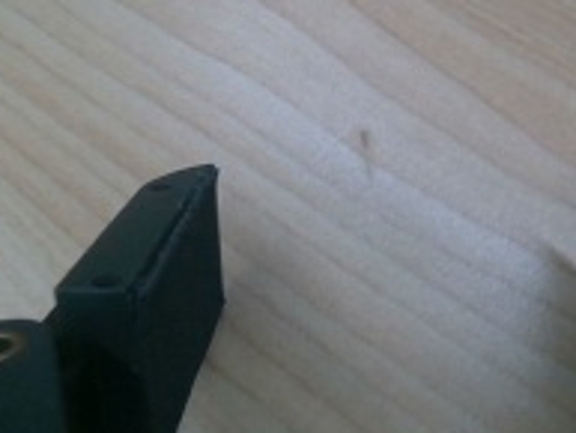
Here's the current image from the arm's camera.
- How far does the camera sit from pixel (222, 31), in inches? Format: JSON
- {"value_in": 5.3}
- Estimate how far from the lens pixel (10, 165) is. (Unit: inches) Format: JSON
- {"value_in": 4.9}
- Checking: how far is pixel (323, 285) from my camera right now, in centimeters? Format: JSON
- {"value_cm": 11.0}
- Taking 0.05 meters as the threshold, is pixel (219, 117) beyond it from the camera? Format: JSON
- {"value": true}
